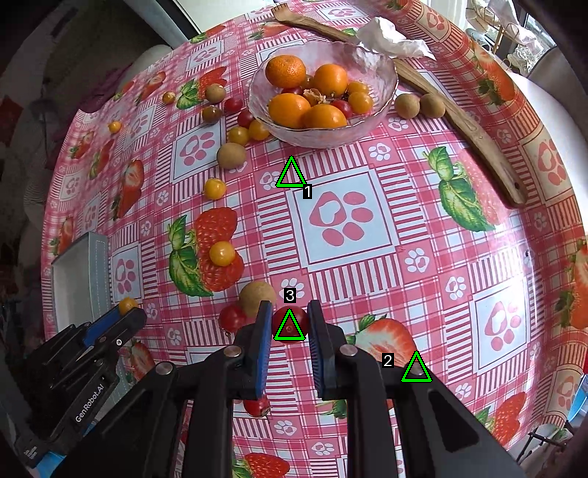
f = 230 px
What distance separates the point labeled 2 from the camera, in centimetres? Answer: 6.2 cm
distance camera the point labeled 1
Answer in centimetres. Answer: 18.7 cm
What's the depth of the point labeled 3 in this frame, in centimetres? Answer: 10.8 cm
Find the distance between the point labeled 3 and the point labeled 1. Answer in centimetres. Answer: 13.2 cm
